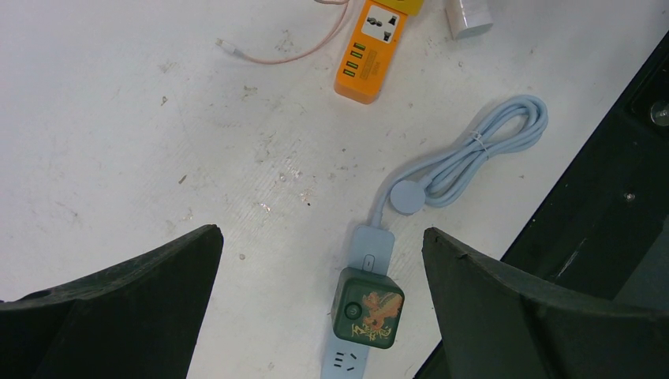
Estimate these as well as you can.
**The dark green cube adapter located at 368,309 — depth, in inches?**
It's 11.9 in away.

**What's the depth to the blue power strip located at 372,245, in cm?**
The blue power strip located at 372,245 sits about 36.2 cm away.

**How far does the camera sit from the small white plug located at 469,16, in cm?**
The depth is 37.3 cm.

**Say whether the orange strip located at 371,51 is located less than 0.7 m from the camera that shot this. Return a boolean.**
True

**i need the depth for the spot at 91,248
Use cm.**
Around 37.8 cm.

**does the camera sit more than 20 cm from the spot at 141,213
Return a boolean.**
True

